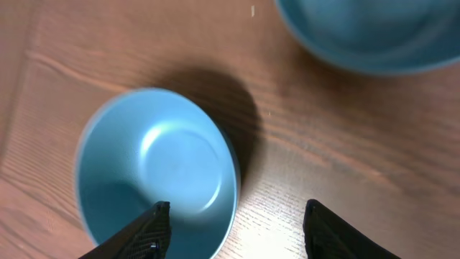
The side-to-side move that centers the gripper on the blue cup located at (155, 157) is 9 cm left.
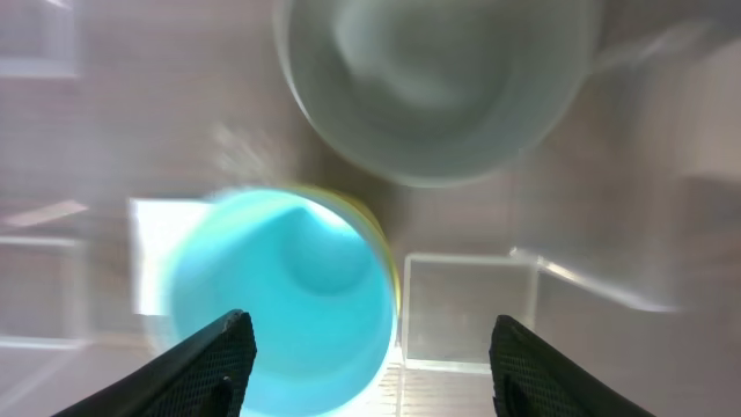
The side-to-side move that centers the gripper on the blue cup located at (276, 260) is 5 cm left.
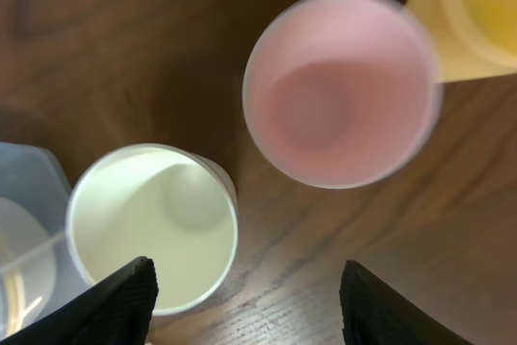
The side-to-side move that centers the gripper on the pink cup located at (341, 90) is 6 cm right.
